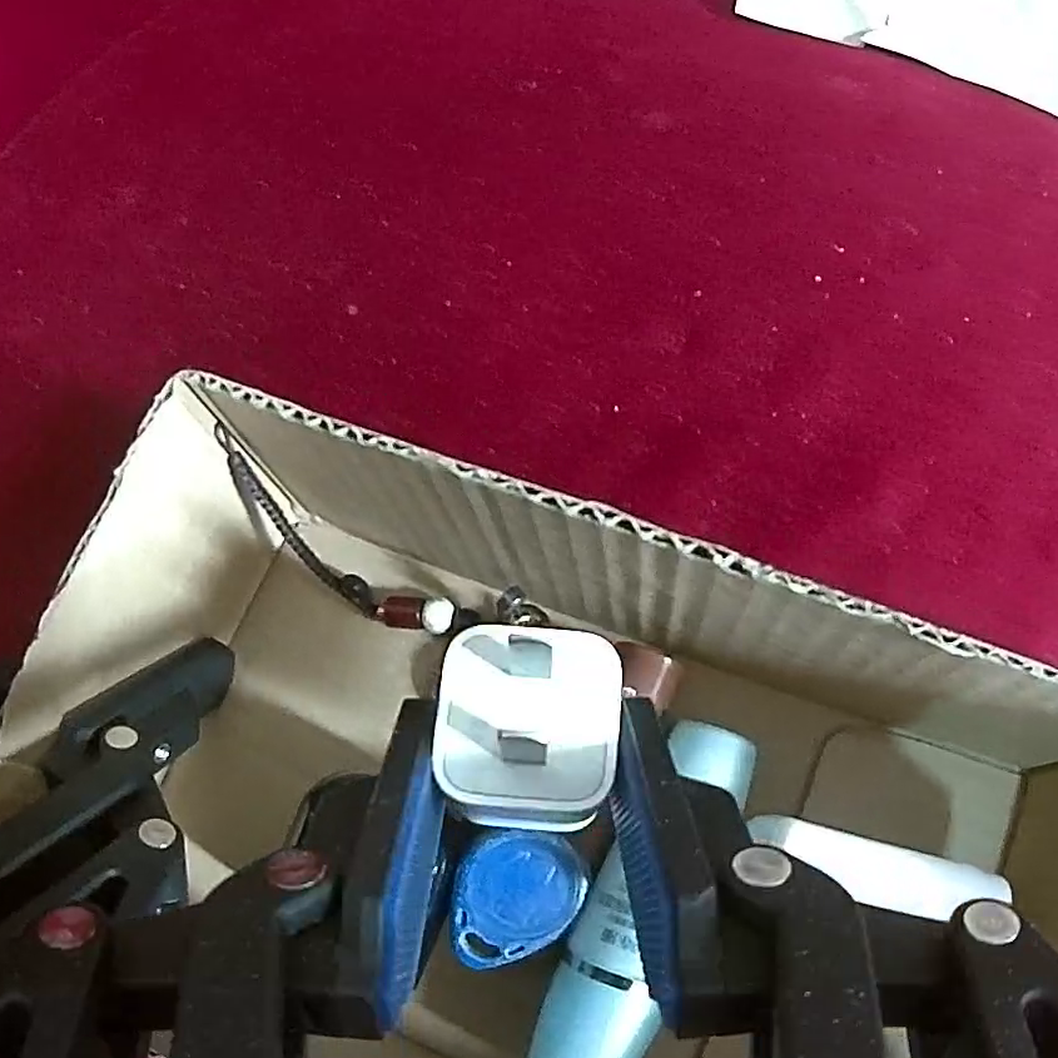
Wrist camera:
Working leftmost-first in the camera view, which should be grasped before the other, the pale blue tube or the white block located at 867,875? the pale blue tube
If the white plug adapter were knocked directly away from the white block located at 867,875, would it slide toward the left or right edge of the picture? left
